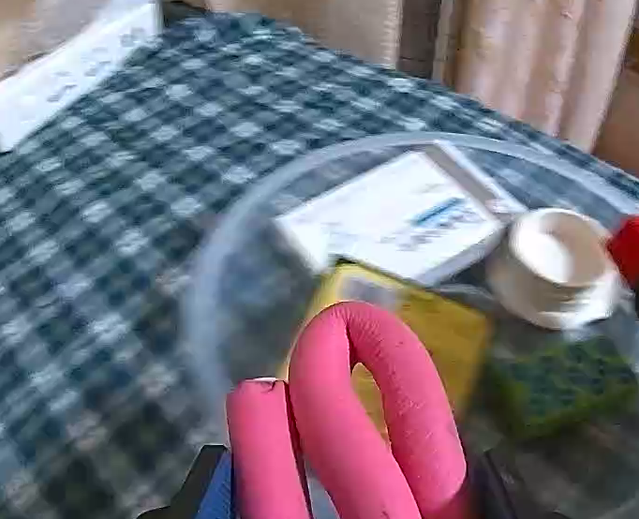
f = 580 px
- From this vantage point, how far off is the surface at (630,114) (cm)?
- Around 181.9 centimetres
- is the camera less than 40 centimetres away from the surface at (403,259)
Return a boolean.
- True
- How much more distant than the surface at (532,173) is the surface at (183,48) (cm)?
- Around 17.6 centimetres
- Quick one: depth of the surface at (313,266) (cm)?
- Around 24.5 centimetres
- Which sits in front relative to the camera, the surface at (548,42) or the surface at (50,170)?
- The surface at (50,170)
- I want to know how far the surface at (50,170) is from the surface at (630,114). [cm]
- Around 200.9 centimetres
